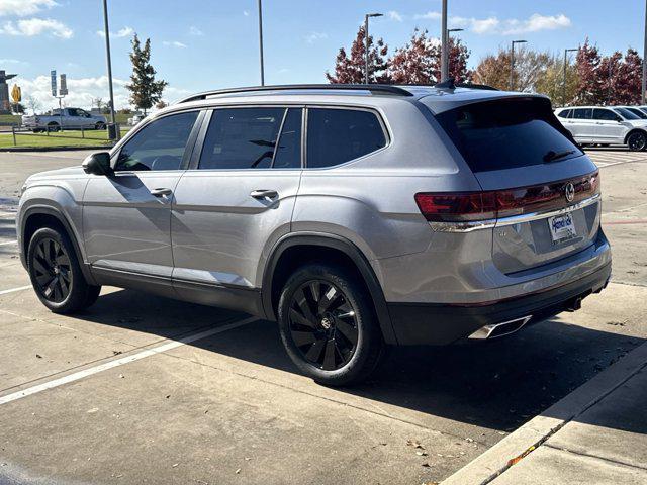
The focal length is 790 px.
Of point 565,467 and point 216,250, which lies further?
point 216,250

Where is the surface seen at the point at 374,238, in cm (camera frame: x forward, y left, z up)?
(445, -29, 2)

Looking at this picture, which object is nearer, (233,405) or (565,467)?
(565,467)

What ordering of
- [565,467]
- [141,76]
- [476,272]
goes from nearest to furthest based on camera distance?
[565,467], [476,272], [141,76]

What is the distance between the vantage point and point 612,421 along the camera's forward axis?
164 inches

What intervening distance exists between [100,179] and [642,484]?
4470 millimetres

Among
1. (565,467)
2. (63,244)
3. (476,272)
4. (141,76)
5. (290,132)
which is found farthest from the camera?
(141,76)

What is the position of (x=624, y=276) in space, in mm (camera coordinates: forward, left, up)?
(7727, -2953, -333)

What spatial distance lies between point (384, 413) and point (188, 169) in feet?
7.47

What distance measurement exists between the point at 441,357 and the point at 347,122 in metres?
1.83

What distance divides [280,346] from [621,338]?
2.52 m

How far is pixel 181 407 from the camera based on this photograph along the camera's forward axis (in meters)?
4.68

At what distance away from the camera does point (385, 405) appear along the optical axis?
468 centimetres

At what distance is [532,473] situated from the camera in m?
3.55

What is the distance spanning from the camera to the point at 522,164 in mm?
4566

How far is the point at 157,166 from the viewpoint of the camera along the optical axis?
5891 millimetres

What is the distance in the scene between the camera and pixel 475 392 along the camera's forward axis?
4.89m

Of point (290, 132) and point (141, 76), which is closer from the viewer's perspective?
point (290, 132)

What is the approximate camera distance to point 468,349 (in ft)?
18.8

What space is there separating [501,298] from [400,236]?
0.65 metres

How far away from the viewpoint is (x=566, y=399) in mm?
4453

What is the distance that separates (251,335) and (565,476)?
3114 millimetres

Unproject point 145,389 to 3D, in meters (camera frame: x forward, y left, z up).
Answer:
(4.99, 1.13, -0.93)
